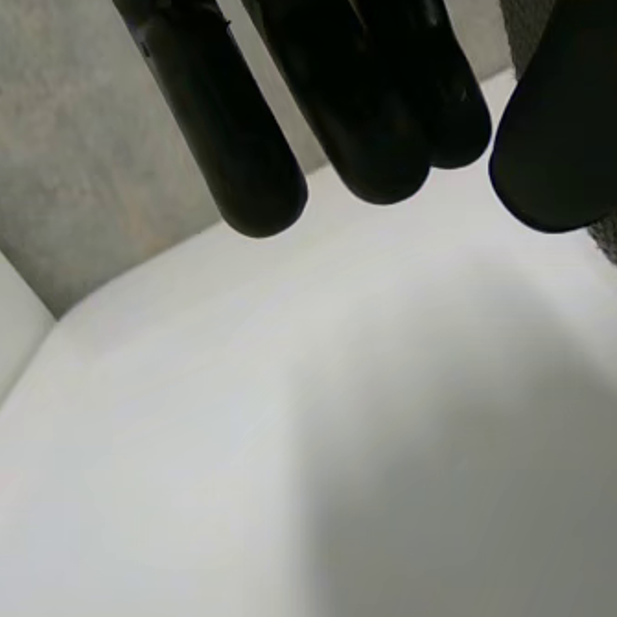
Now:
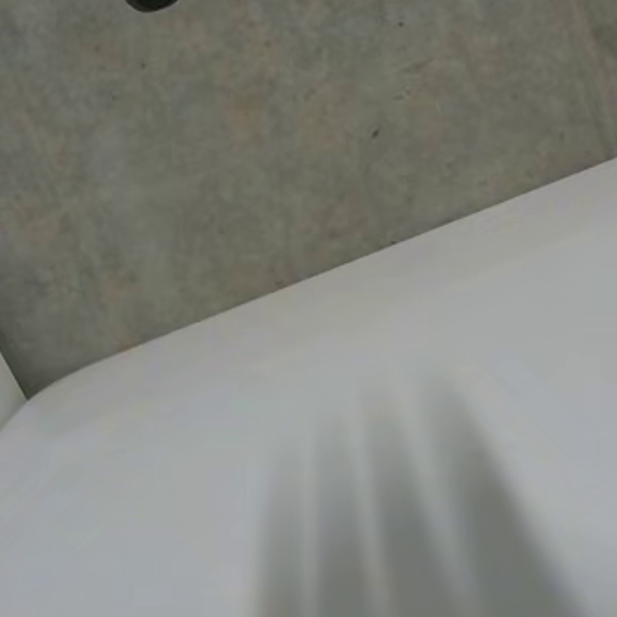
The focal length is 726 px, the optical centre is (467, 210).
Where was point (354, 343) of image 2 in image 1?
[431, 210]
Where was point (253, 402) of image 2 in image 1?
[324, 289]
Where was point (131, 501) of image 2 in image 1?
[204, 418]
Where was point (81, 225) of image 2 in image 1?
[82, 117]
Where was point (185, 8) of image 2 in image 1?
out of view
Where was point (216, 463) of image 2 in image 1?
[299, 363]
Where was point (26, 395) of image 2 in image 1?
[55, 315]
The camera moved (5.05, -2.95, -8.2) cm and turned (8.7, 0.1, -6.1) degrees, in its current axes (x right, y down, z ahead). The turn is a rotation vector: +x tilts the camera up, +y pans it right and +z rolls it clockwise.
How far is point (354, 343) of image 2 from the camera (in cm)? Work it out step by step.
Match in image 1: (431, 210)
Lens distortion: small
Corrected for the turn = (431, 210) rotated by (-8.7, -0.1, 6.1) degrees = (424, 317)
Disparity in x = 424 - 354 = 70 px
Pixels from centre = 424 - 467 = -43 px
Depth = (focal length · move right - pixels from centre · move ahead) / disparity = (726 · 5.05 - (-43) · (-8.2)) / 70 = (3666.3 - 352.6) / 70 = 3313.7 / 70 = 47.3 cm
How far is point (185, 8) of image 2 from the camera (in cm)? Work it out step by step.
Match in image 1: out of view, so can't triangulate
Depth ≈ 58.7 cm
